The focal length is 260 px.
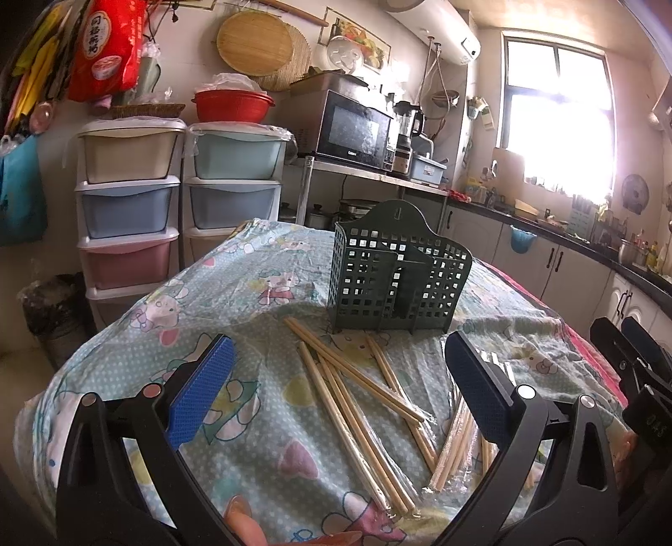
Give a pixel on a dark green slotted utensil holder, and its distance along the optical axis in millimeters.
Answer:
[399,277], 301 millimeters

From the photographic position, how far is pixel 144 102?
0.47m

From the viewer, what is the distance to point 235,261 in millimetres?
455

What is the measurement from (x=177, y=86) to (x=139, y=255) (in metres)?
0.68

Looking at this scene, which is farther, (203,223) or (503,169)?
(503,169)

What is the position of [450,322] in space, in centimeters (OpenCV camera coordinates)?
(16.2, 7.7, 33.3)

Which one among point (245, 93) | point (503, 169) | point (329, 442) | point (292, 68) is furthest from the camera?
point (503, 169)

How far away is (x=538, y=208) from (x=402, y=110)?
133.5cm

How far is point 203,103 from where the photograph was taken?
62.5 centimetres

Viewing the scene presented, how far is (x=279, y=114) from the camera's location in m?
0.99

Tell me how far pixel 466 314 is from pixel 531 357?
13.7 cm

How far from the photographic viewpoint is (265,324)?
0.28m

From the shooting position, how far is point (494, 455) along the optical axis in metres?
0.14

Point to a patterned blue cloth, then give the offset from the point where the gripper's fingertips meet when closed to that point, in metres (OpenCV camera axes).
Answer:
(261,286), offset (-0.113, -0.007, 0.254)

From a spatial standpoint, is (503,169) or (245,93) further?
(503,169)

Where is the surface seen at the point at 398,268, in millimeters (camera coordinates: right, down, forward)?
(74, 0, 295)

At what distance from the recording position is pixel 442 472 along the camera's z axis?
0.13m

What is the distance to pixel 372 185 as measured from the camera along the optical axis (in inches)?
64.19

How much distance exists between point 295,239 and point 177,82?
2.716 feet
